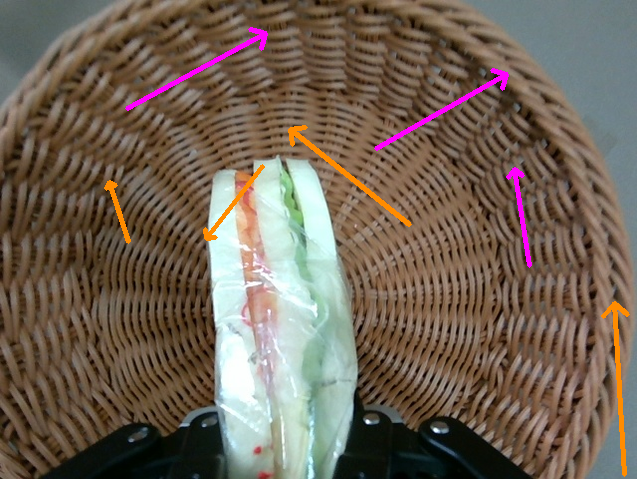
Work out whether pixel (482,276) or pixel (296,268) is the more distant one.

Pixel (482,276) is farther.

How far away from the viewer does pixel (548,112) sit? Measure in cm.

Roughly 15.6 centimeters.

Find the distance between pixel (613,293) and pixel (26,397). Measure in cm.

That's roughly 26.9 centimeters.

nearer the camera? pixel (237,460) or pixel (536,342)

Pixel (237,460).

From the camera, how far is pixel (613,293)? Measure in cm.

It's roughly 16.5 centimeters from the lens.

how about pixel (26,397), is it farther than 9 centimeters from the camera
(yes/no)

yes

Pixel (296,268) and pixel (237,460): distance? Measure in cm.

About 6.4 centimeters.

